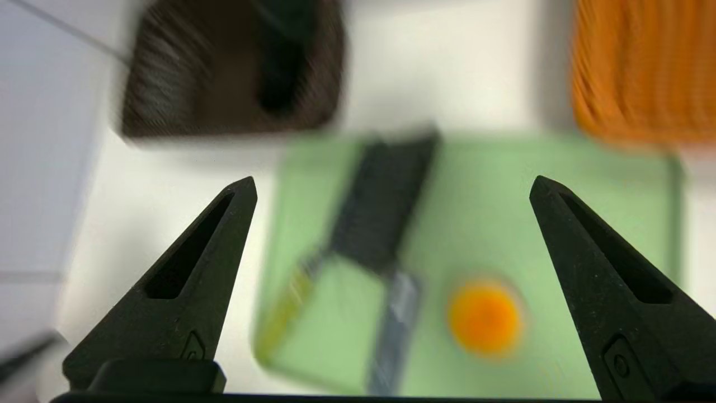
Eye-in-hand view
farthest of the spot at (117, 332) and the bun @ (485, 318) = bun @ (485, 318)
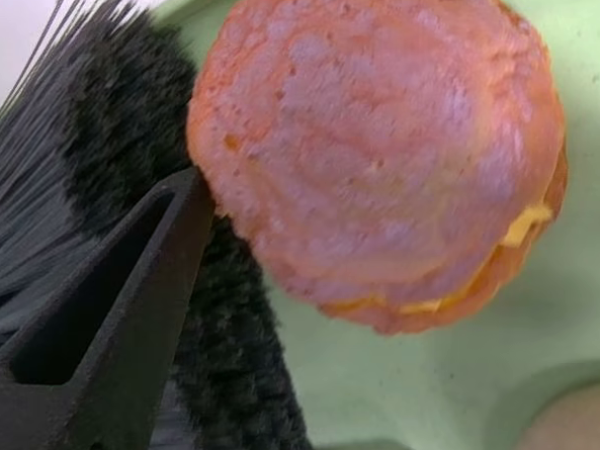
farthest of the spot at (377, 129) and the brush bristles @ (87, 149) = brush bristles @ (87, 149)
